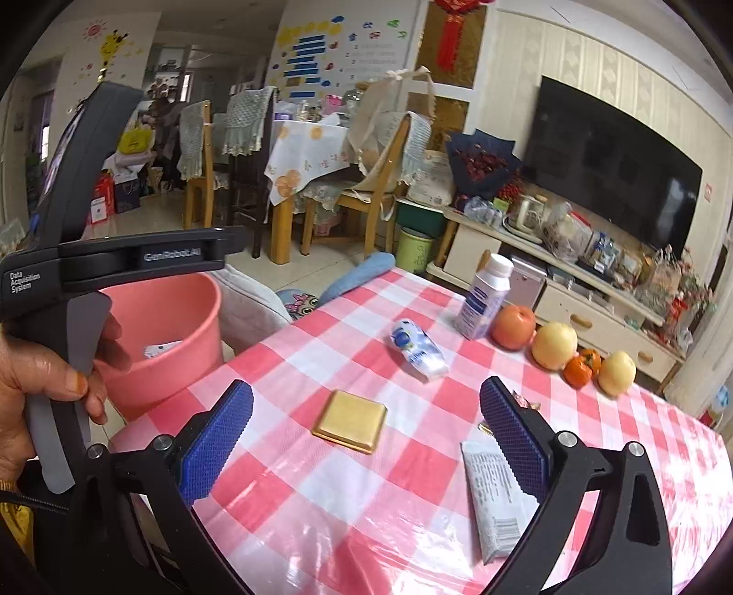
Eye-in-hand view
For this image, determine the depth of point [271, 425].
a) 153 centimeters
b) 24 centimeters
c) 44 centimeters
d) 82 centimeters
b
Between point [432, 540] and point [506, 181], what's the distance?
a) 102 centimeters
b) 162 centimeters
b
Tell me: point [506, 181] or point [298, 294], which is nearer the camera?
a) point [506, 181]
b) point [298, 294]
b
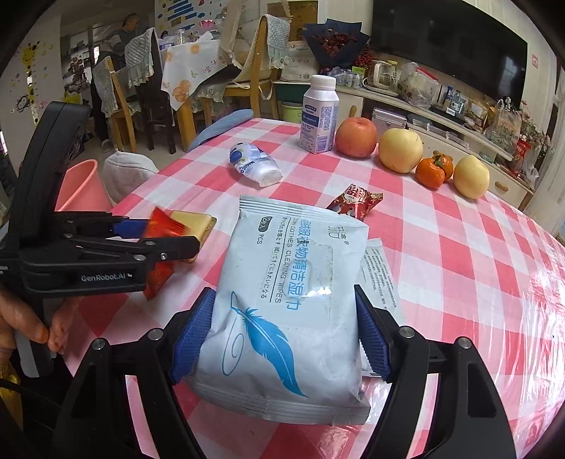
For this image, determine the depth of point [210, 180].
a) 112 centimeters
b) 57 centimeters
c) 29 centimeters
c
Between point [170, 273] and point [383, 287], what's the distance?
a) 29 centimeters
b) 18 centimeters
b
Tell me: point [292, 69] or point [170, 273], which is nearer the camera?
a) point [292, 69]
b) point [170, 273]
b
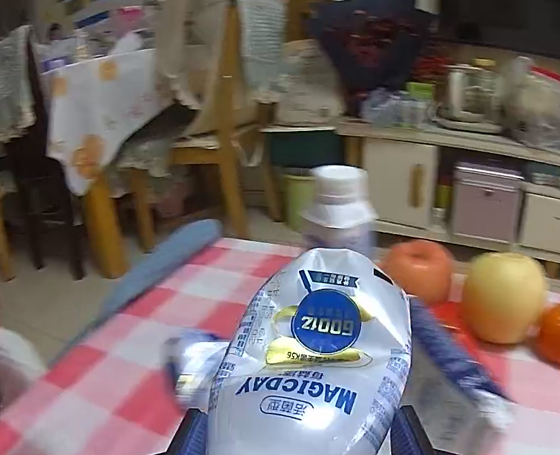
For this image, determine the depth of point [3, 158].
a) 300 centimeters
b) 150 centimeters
b
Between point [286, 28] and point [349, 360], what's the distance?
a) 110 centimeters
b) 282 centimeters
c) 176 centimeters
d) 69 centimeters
c
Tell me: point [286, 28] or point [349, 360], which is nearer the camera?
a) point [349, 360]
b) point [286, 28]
a
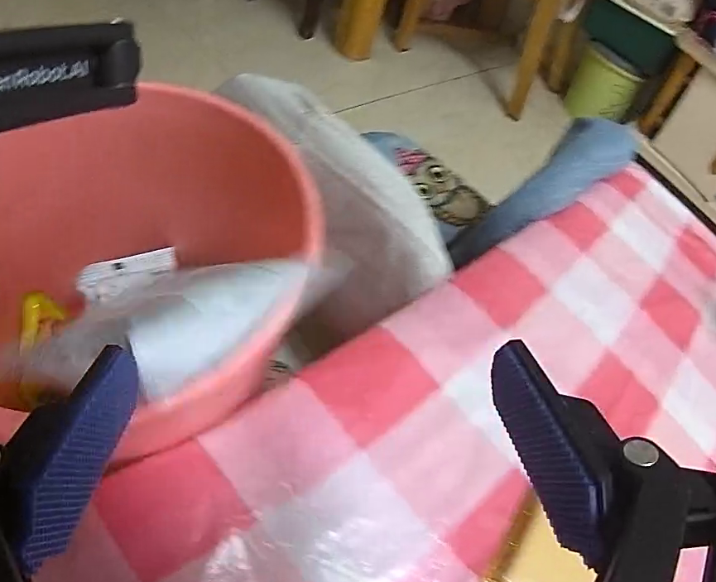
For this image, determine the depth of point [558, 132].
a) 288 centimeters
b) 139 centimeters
b
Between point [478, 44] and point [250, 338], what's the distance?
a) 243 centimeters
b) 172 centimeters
b
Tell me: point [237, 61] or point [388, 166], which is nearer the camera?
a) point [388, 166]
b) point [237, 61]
a
